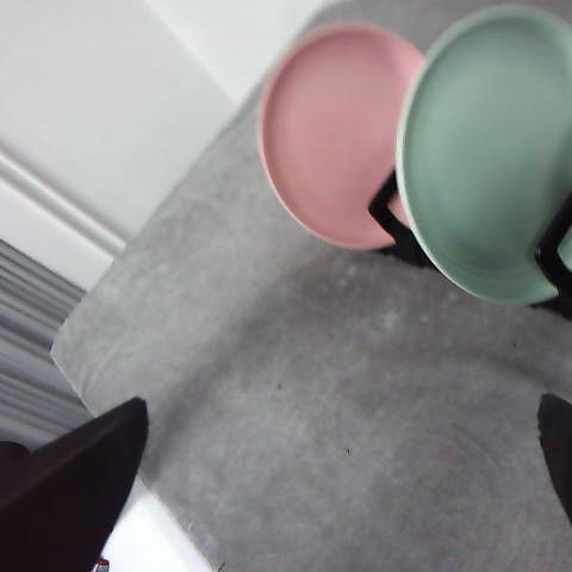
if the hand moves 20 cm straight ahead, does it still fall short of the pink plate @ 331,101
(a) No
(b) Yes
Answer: b
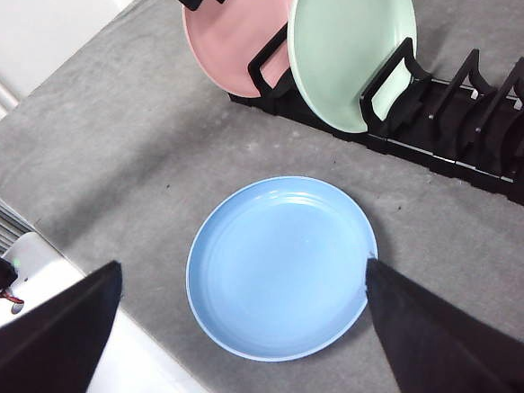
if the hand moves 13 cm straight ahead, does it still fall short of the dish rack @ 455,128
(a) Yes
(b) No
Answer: a
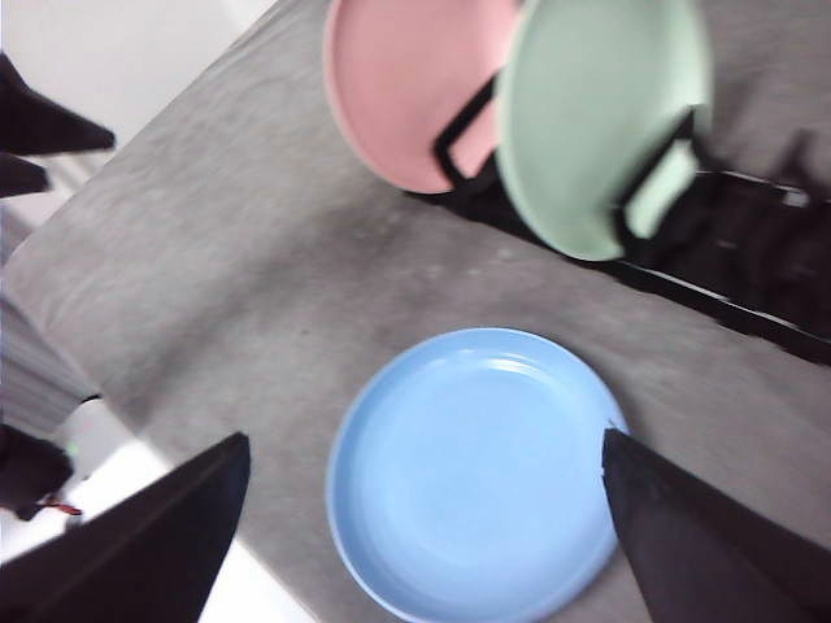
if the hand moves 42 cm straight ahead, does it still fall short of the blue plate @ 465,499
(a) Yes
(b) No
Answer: b
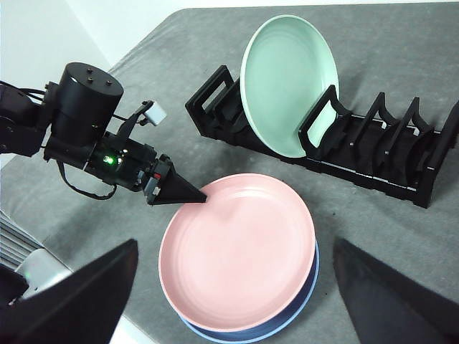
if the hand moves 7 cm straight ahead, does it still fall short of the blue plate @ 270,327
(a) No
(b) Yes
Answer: b
